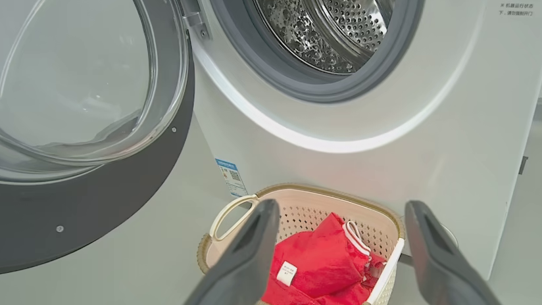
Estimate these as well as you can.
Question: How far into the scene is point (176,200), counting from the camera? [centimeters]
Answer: Looks like 95.3 cm.

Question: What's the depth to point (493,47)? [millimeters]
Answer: Depth: 319 mm.

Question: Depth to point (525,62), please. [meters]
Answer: Estimated at 0.306 m.

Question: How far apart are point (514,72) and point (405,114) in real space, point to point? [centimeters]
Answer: Around 14.1 cm, point to point.

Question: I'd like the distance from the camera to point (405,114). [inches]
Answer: 17.1 in.

